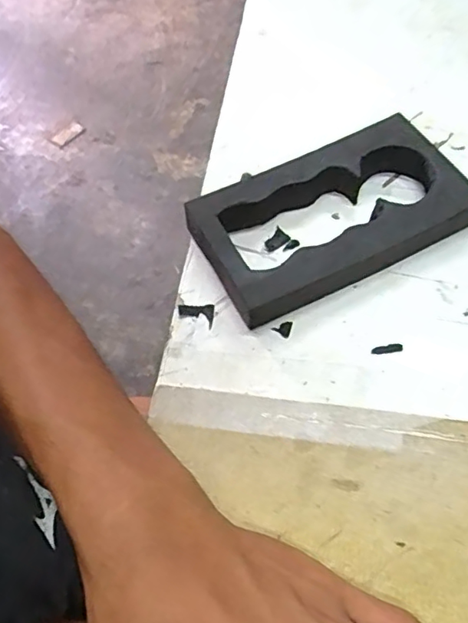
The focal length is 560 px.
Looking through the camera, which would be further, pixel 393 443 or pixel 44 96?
pixel 44 96

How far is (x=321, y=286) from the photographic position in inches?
11.83

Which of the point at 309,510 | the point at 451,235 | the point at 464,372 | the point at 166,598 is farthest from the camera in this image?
the point at 451,235

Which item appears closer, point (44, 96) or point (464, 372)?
point (464, 372)

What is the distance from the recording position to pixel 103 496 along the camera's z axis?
8.18 inches

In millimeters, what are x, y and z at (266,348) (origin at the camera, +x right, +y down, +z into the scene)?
(17, 20, 297)

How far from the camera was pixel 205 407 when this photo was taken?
0.923 ft

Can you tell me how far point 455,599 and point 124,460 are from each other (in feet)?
0.484

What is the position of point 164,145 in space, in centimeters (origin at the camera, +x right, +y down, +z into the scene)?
(-16.7, -39.7, 137.0)

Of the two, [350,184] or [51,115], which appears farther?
[51,115]

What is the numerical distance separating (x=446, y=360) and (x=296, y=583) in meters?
0.138

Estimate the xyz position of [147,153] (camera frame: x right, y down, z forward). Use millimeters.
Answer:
(-207, -378, 1367)

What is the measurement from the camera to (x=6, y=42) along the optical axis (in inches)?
68.28

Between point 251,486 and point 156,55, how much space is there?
63.44 inches

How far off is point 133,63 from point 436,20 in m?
1.313

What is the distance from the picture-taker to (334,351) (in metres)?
0.293

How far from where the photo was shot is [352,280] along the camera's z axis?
0.308 metres

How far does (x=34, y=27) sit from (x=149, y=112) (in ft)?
1.903

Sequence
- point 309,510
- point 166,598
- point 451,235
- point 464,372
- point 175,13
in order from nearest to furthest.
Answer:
point 166,598 < point 309,510 < point 464,372 < point 451,235 < point 175,13

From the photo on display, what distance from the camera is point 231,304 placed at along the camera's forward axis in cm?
31.0

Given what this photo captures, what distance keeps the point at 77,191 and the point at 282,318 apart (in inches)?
44.66

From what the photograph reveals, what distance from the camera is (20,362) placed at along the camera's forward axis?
0.250 m

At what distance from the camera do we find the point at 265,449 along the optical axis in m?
0.267
